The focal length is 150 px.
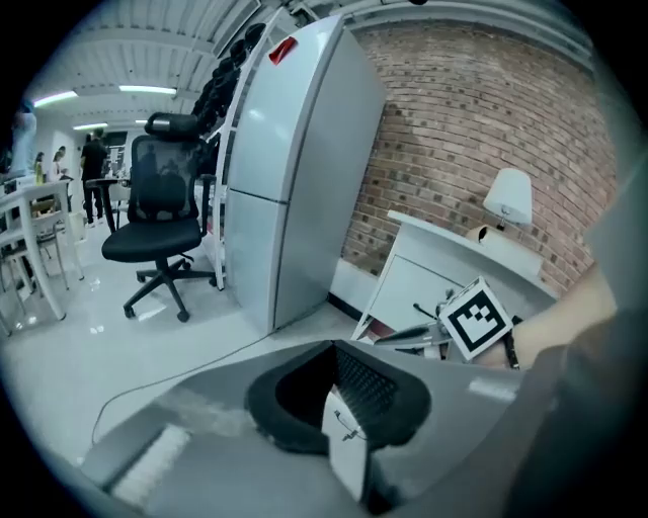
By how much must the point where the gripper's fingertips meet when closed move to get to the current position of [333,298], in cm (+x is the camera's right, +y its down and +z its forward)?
(4.7, 22.4, 99.9)

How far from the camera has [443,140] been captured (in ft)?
1.81

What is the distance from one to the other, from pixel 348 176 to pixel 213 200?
0.75 metres

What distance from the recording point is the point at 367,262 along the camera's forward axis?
96.6 centimetres

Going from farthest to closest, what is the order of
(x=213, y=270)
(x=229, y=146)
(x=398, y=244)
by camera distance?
(x=213, y=270)
(x=229, y=146)
(x=398, y=244)

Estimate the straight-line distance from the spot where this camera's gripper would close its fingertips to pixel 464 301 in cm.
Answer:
18.1

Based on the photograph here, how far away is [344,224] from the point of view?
2.848 ft

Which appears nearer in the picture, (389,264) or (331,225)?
(389,264)

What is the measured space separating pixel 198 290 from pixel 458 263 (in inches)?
50.92

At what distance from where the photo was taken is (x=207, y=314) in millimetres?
725

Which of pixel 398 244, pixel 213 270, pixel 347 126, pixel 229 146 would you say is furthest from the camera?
pixel 213 270

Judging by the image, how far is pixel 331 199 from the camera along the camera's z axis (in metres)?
0.68

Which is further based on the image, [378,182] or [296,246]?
[378,182]

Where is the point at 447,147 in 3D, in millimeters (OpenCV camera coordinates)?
(624, -593, 555)

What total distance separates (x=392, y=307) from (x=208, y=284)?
1.15 metres

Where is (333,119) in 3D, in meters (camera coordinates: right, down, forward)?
(0.028, -0.537, 0.455)

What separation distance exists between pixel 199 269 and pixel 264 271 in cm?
88.8

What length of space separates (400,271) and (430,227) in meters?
0.14

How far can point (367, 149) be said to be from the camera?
2.295ft

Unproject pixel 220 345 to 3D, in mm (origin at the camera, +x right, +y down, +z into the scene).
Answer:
(-515, 409, 601)

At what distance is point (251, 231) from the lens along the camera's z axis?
59.4 centimetres

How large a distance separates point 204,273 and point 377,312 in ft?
3.52

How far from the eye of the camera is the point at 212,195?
725 mm

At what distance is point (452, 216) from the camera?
0.63 m

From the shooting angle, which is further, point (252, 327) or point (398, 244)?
point (252, 327)

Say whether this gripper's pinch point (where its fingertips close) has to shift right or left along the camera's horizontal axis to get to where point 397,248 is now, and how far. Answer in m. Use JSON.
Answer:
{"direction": "right", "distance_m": 0.163}

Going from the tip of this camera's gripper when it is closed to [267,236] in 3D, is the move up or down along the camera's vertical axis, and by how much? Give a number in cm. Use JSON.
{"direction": "up", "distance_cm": 14.6}
